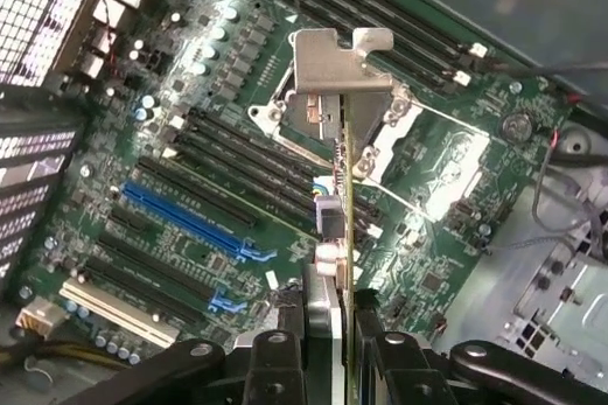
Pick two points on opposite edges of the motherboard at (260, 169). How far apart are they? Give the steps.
Physical span ≈ 29.3 cm
Edge pixels: (96, 77), (463, 283)
Span in the image = sqrt((463 - 96)^2 + (283 - 77)^2) = 421 px
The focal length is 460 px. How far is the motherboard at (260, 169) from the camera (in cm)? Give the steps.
Distance from the camera = focal length * physical span / span in the image = 460 * 29.3 / 421 = 32.0 cm
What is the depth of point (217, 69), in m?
0.31
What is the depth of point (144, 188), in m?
0.32
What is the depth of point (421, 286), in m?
0.33
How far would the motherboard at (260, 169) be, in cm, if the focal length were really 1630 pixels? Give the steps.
Distance from the camera = focal length * physical span / span in the image = 1630 * 29.3 / 421 = 113.4 cm
